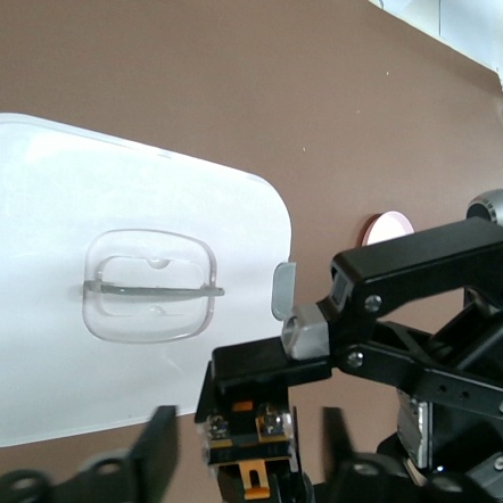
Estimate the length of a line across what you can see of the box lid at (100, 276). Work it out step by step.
Actual span ≈ 23.8 cm
Opposite edges: (93, 431), (108, 135)
Span in the image = √((108 - 93)² + (431 - 135)²) = 296 px
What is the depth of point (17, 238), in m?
0.305
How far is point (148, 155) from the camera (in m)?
0.368
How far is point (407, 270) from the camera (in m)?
0.130
